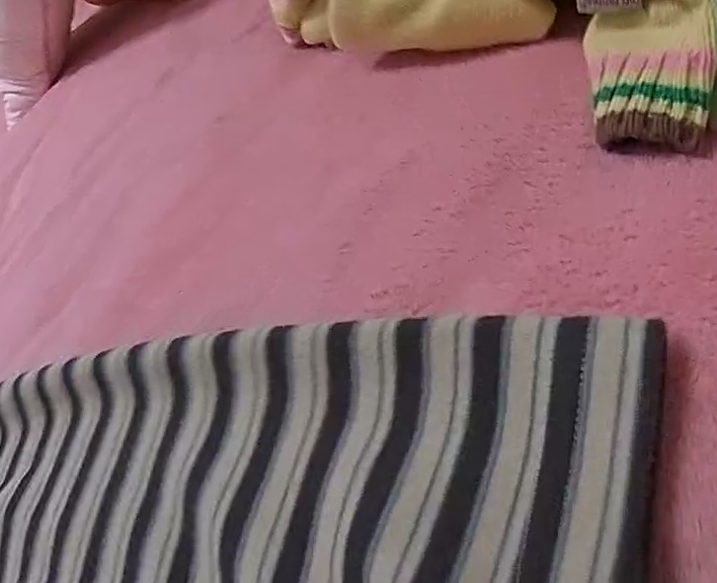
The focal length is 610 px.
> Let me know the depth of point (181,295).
Approximately 8.8 inches.
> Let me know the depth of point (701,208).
Approximately 5.5 inches.
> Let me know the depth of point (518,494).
Approximately 4.3 inches.
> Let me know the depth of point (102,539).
Approximately 6.3 inches.
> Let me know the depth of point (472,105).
Approximately 8.5 inches.
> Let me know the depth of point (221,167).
Approximately 10.9 inches.
